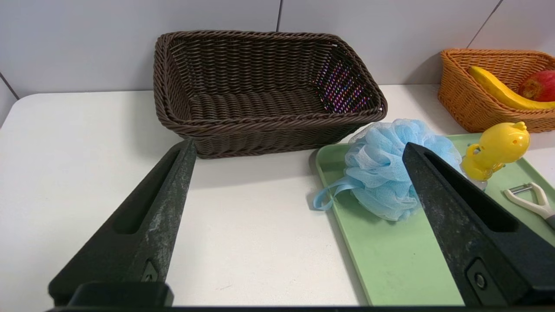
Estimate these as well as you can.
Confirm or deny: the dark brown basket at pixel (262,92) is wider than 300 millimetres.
no
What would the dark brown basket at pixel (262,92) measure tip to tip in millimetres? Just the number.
295
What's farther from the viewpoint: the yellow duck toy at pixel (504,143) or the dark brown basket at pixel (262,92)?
dark brown basket
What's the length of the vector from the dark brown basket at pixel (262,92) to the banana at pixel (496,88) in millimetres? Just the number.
464
